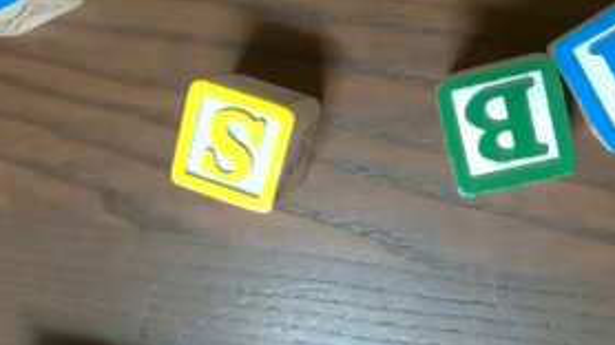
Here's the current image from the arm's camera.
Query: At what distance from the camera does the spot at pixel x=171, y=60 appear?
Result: About 0.227 metres from the camera.
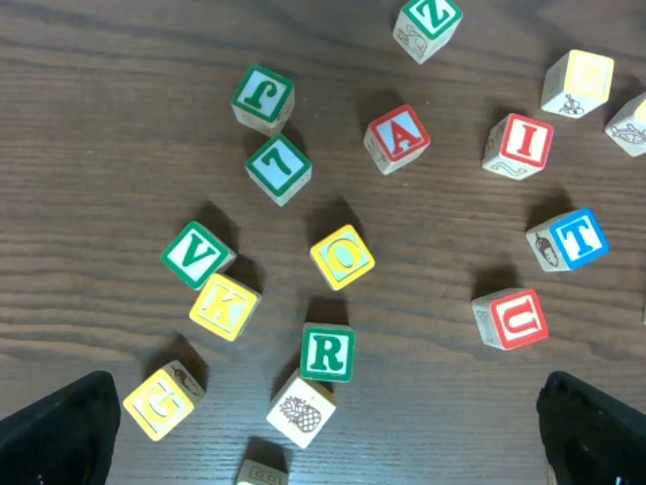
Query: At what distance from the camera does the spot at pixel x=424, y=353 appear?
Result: About 0.285 metres from the camera.
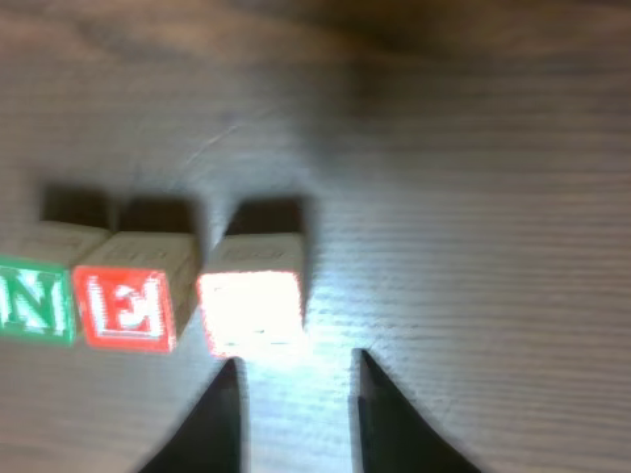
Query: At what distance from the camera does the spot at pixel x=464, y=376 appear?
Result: About 0.171 metres from the camera.
